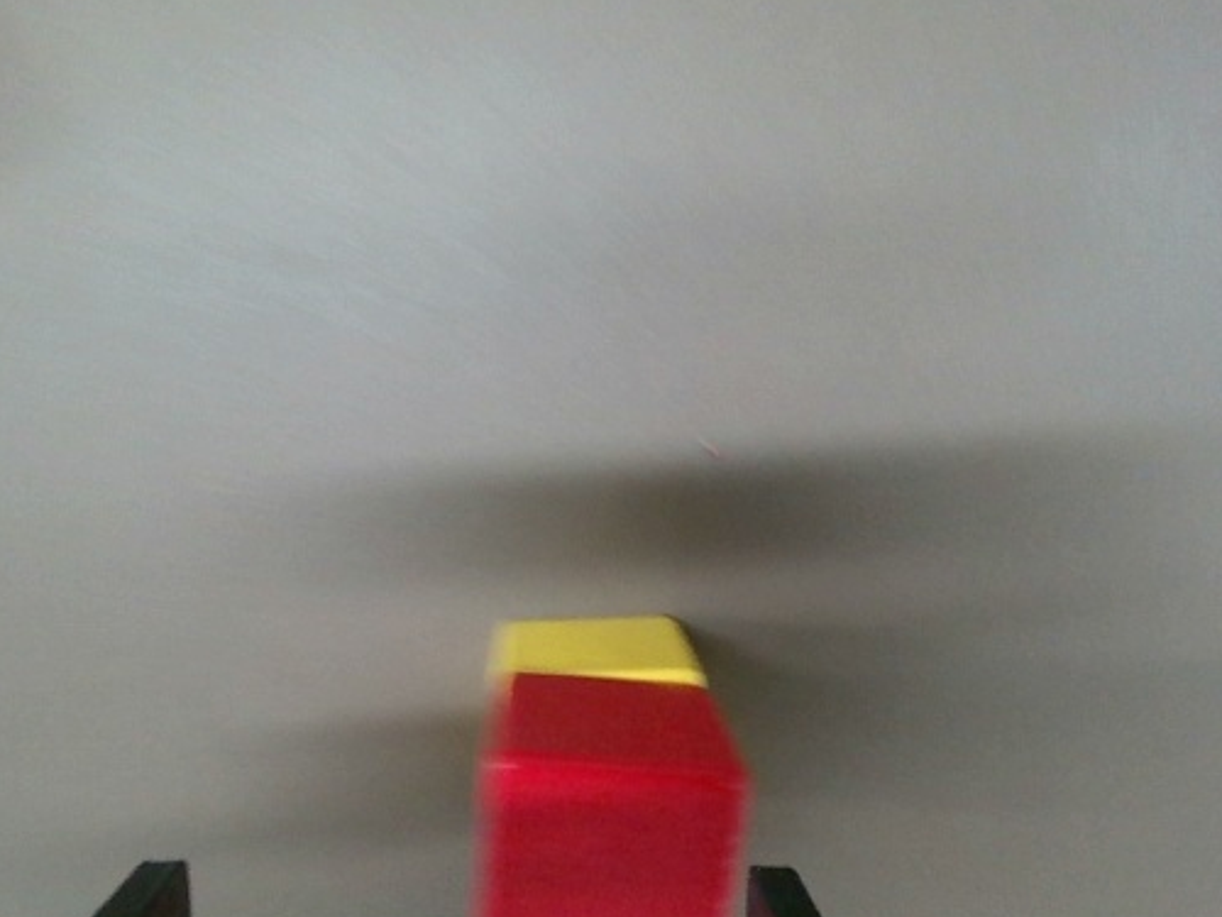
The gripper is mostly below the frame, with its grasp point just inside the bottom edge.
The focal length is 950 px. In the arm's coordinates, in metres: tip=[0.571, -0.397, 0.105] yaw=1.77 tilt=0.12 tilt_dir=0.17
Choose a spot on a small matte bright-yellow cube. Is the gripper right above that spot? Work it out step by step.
Small matte bright-yellow cube: at (612, 646)
Where the gripper would land: (475, 846)
Gap right in the picture ≈ 0.031 m
Gap up in the picture ≈ 0.013 m
Picture right, in the arm's axes = (cos(yaw), sin(yaw)) = (cos(1.77), sin(1.77)) = (-0.198, 0.980)
Picture up, in the arm's axes = (-sin(yaw), cos(yaw)) = (-0.980, -0.198)
Move = gap right × picture right + gap up × picture up = 0.031 × (-0.198, 0.980) + 0.013 × (-0.980, -0.198) = (-0.019, 0.028) m
Target = tip + move = (0.571, -0.397) + (-0.019, 0.028) = (0.552, -0.369) m
Distance to move = √((-0.019)² + 0.028²) = 0.034 m
Lined up (within 0.02 m)? 0.034 ≥ 0.02, so no
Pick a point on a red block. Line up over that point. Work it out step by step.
Red block: at (612, 781)
Where the gripper would land: (475, 846)
Gap right in the picture ≈ 0.025 m
Gap up in the picture ≈ 0.013 m
Picture right, in the arm's axes = (cos(yaw), sin(yaw)) = (cos(1.77), sin(1.77)) = (-0.198, 0.980)
Picture up, in the arm's axes = (-sin(yaw), cos(yaw)) = (-0.980, -0.198)
Move = gap right × picture right + gap up × picture up = 0.025 × (-0.198, 0.980) + 0.013 × (-0.980, -0.198) = (-0.018, 0.022) m
Target = tip + move = (0.571, -0.397) + (-0.018, 0.022) = (0.553, -0.375) m
Distance to move = √((-0.018)² + 0.022²) = 0.028 m
Already lined up (within 0.02 m)? 0.028 ≥ 0.02, so no
